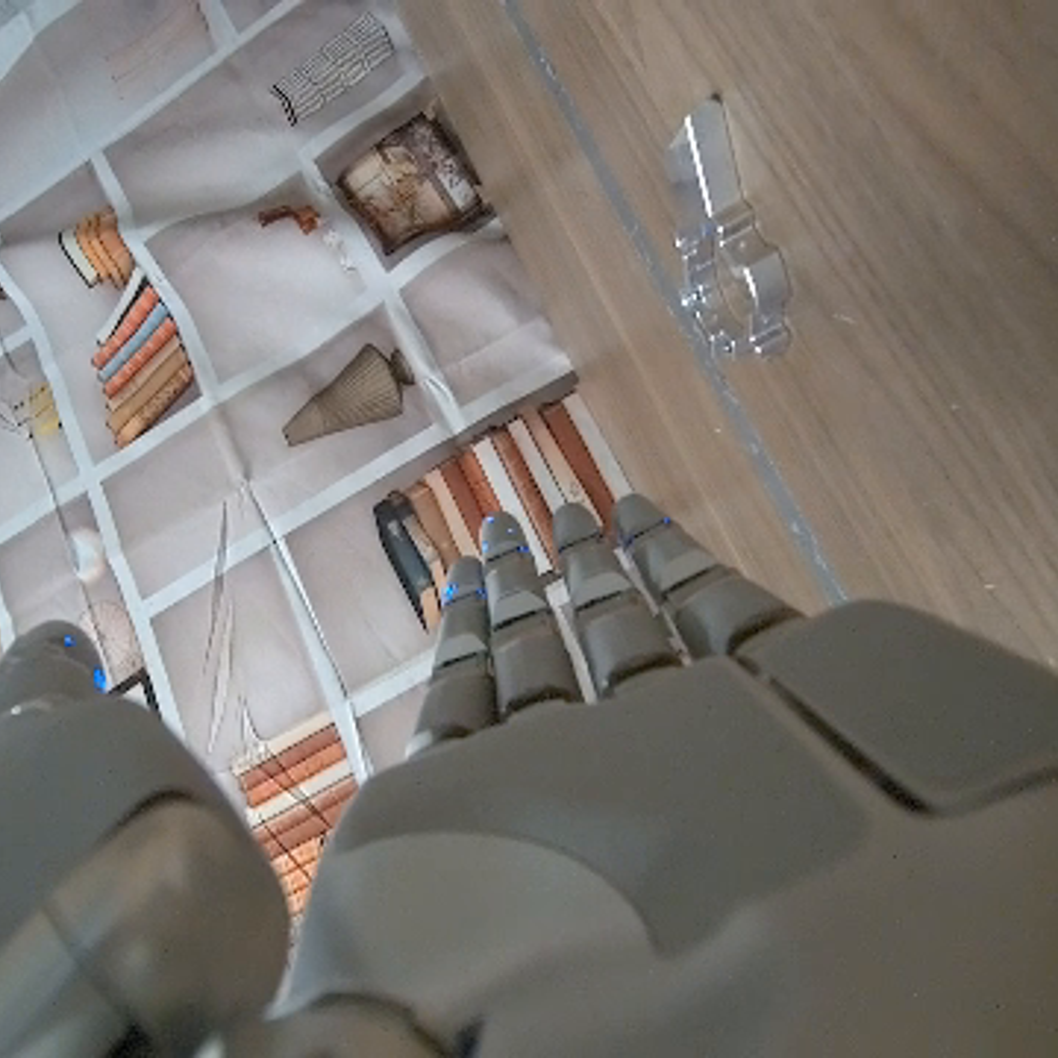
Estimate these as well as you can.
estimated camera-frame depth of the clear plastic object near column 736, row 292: 23.0 cm
